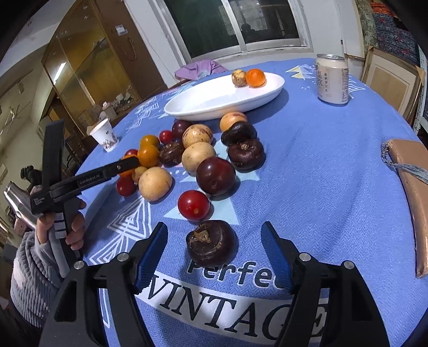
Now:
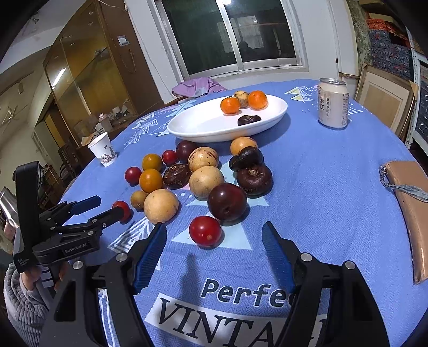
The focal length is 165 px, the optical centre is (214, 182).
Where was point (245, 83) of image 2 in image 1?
[247, 64]
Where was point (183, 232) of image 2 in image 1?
[175, 208]
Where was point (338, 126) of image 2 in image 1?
[339, 102]
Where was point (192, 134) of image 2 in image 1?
[185, 112]
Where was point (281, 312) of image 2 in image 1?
[265, 294]
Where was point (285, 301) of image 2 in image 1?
[270, 281]
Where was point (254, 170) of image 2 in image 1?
[245, 144]
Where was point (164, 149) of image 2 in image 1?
[161, 130]
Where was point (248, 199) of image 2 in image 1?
[238, 173]
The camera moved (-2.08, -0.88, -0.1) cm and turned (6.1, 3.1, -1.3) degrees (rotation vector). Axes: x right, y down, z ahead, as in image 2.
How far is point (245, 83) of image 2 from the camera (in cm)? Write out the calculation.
Same point in image 1: (247, 64)
Lens distortion: too large to triangulate
Depth by eye ≈ 120.6 cm
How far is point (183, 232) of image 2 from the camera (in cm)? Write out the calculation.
Same point in image 1: (175, 208)
Lens distortion: small
With the camera's turn undone = (175, 208) rotated by (-6.1, -3.1, 1.3) degrees = (164, 226)
Disparity in x = 164 − 183 = -19 px
Pixels from centre = 164 − 214 = -50 px
Depth = (focal length × move right − pixels from centre × move ahead) / disparity = (165 × (-2.08) − (-50) × (-0.1)) / (-19) = (-343.2 − 5) / (-19) = -348.2 / (-19) = 18.3 cm
